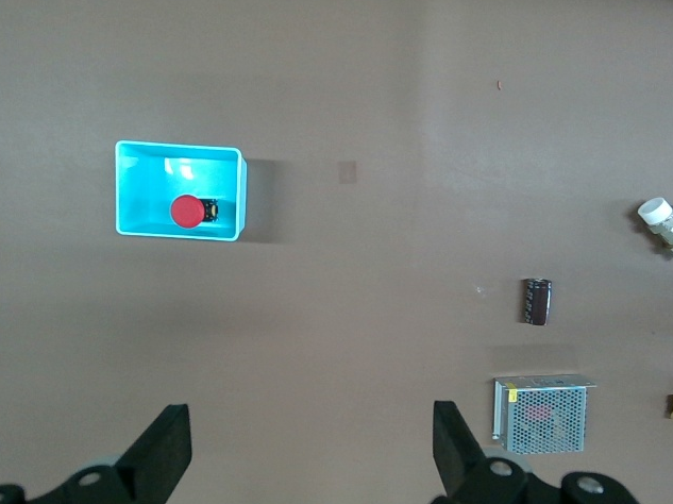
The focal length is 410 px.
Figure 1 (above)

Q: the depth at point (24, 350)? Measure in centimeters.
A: 57.3
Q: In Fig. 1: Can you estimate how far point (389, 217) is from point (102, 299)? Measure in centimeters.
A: 41.1
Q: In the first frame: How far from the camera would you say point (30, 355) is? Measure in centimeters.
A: 57.4
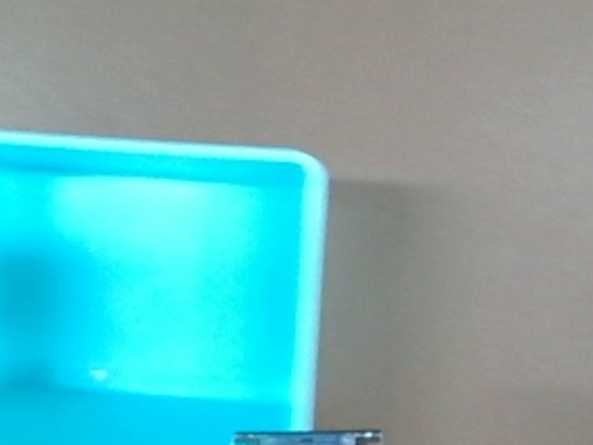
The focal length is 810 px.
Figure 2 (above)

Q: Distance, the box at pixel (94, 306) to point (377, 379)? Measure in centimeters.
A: 12.0
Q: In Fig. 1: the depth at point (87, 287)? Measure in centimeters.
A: 56.4
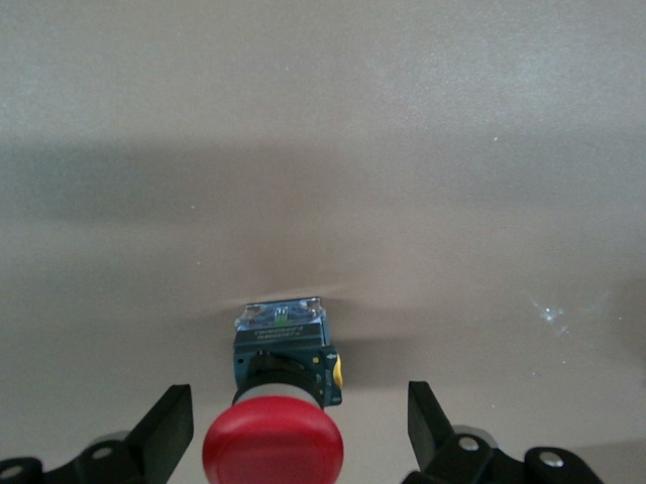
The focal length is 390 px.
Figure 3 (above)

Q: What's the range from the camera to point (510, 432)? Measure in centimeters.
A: 20.4
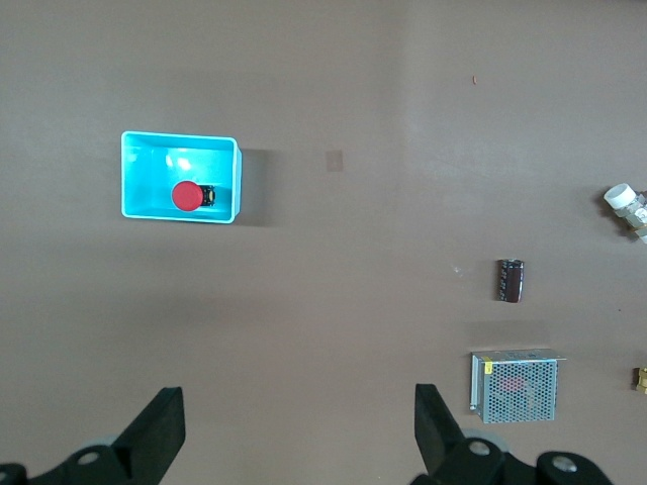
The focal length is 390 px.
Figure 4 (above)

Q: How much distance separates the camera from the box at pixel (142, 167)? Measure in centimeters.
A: 53.6
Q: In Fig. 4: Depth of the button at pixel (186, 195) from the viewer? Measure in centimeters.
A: 49.0
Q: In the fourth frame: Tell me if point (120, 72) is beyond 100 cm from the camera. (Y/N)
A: N
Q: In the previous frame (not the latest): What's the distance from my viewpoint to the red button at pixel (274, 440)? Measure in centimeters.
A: 10.3
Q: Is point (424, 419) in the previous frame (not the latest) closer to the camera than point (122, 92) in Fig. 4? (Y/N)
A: Y
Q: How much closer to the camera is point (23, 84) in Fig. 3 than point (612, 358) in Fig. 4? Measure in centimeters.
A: 47.8
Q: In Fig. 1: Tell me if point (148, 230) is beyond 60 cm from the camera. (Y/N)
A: N
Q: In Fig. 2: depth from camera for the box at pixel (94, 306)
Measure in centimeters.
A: 33.7
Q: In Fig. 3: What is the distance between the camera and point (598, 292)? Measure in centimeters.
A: 18.3
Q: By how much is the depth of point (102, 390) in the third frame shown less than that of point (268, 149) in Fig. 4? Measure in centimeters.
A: 38.5
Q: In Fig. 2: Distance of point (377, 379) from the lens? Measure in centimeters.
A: 32.6
